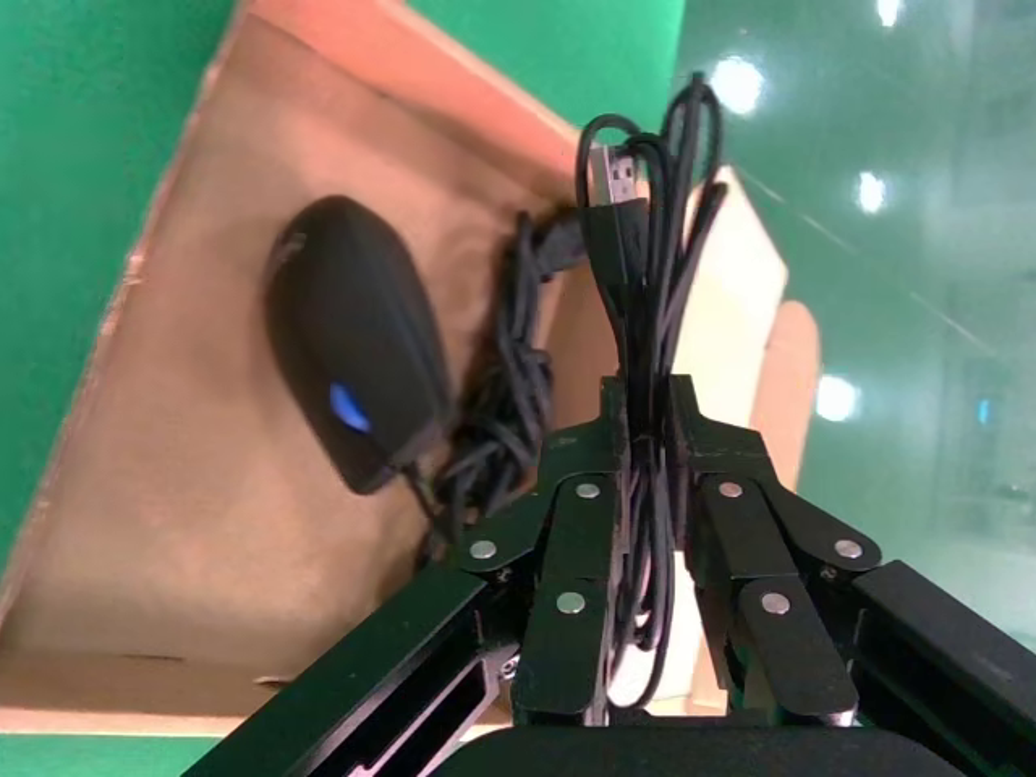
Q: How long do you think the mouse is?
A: about 0.099 m
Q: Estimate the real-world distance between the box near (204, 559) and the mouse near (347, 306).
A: about 0.098 m
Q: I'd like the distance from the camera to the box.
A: about 0.238 m
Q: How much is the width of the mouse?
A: about 0.056 m
